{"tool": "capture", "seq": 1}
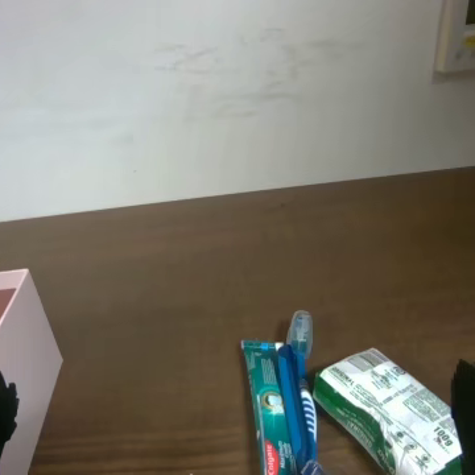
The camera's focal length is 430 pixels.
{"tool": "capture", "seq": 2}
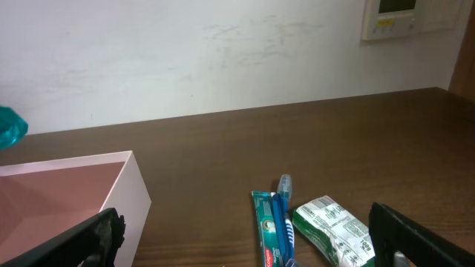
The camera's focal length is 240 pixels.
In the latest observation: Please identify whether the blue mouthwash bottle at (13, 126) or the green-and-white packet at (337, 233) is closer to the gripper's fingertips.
The green-and-white packet
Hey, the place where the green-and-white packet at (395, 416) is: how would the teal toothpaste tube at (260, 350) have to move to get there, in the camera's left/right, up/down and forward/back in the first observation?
0.068 m right / 0.016 m down / 0.085 m back
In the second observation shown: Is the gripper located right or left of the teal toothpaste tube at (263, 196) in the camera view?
Left
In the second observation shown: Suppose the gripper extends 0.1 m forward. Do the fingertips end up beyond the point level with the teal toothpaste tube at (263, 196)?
Nope
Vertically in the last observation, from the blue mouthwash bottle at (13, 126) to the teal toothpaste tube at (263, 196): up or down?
Down
